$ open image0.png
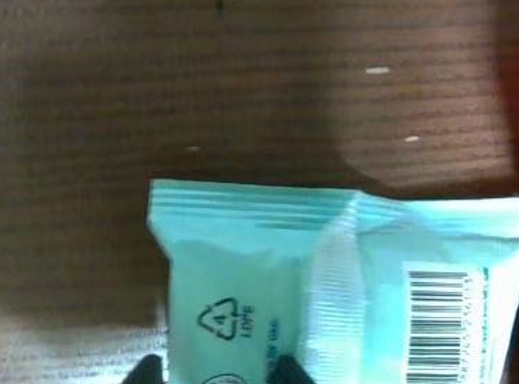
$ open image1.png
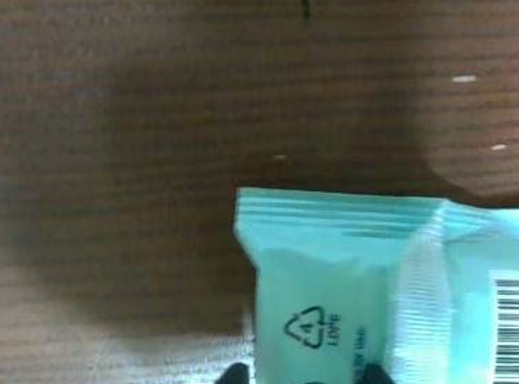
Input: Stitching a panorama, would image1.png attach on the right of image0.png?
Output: no
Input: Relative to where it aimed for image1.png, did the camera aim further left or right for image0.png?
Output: right
